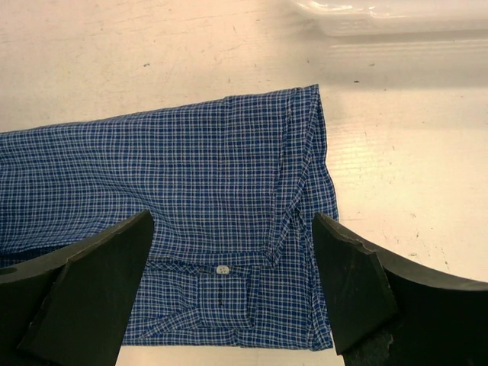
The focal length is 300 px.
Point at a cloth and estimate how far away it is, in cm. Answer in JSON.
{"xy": [227, 171], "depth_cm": 29.7}
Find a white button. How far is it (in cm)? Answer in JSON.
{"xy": [223, 270], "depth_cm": 30.1}
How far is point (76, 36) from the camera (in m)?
0.344
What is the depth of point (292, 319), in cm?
27.5
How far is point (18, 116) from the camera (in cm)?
35.7
